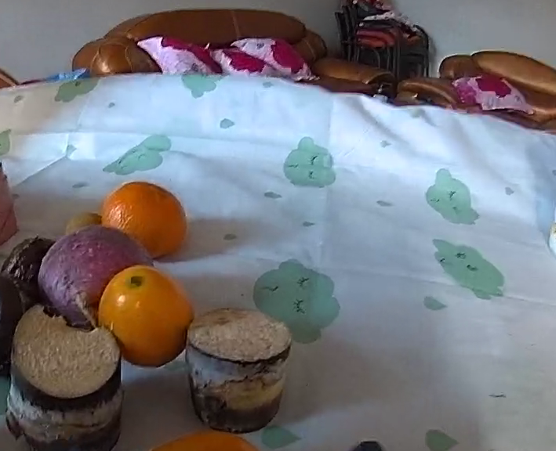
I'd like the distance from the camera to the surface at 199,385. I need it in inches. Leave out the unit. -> 6.0
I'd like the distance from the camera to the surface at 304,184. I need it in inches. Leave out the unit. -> 15.0
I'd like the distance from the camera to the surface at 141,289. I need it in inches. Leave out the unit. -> 6.0
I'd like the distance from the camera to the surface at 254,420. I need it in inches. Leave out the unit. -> 6.2
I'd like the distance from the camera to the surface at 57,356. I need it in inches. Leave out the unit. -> 5.4
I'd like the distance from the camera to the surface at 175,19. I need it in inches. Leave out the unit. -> 109.7
